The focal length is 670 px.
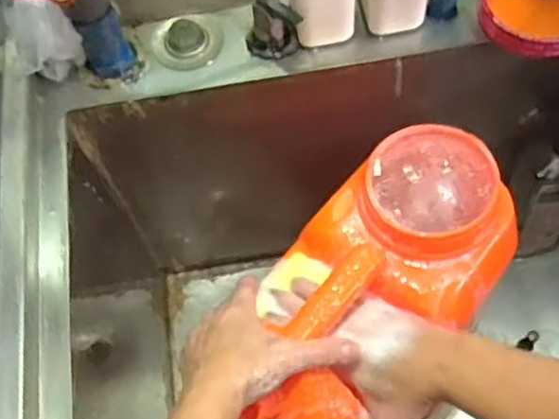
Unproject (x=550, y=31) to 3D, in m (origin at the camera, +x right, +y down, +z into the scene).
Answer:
(0.279, -0.180, 0.713)

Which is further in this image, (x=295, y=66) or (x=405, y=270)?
(x=295, y=66)

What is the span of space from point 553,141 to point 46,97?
0.56 meters

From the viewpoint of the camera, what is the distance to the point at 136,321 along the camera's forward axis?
99.8cm

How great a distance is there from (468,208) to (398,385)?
165mm

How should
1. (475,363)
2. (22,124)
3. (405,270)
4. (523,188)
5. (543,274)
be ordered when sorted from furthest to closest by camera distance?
(543,274), (523,188), (22,124), (405,270), (475,363)

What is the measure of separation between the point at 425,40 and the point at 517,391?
41.1 centimetres

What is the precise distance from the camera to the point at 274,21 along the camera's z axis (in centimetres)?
68.8

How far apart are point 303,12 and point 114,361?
0.57 m

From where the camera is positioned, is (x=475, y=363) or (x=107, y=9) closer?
(x=475, y=363)

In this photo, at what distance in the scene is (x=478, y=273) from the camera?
579 millimetres

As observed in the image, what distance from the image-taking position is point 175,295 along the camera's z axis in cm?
100.6

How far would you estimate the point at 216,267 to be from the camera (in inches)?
39.99

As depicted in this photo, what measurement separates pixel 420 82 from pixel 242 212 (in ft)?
1.08

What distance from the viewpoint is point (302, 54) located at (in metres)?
0.70

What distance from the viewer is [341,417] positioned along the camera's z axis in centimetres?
51.3

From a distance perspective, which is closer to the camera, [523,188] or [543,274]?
[523,188]

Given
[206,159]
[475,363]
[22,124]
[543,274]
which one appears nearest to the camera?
[475,363]

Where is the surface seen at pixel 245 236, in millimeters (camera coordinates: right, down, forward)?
(-53, 47, 1078)

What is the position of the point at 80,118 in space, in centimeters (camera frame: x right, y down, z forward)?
(-20.0, -8.8, 71.2)

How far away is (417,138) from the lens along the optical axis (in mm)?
601

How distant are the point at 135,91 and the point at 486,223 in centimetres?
37.5

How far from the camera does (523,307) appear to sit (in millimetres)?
938
